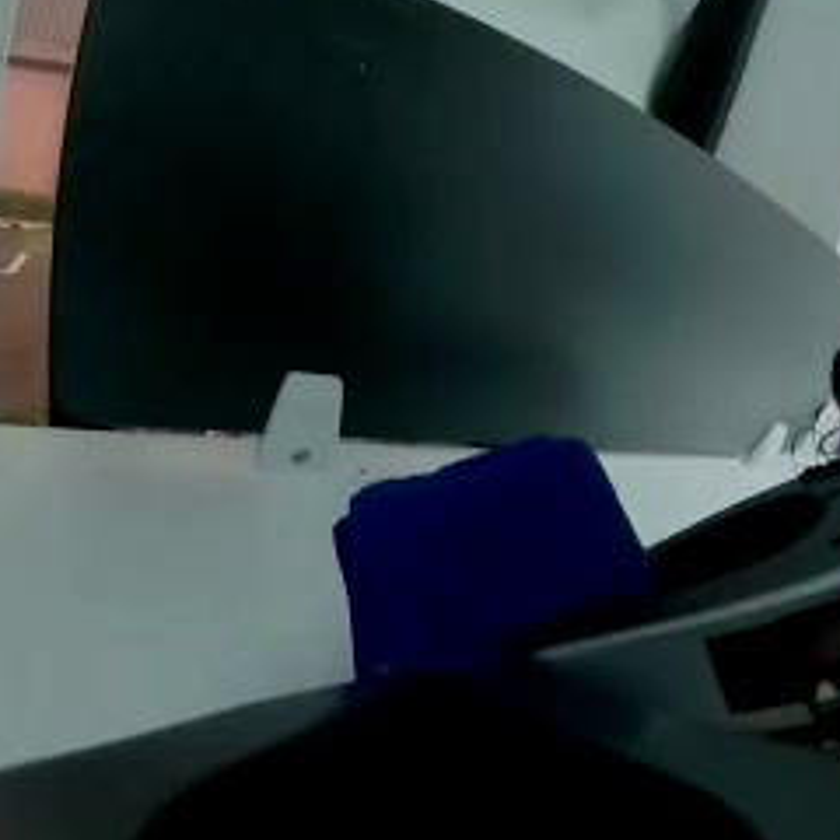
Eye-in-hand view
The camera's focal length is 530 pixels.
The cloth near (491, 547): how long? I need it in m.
0.083 m, roughly.
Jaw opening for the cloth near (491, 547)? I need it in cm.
Close to 5.4 cm.
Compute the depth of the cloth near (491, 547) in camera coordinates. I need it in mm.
About 138 mm from the camera.
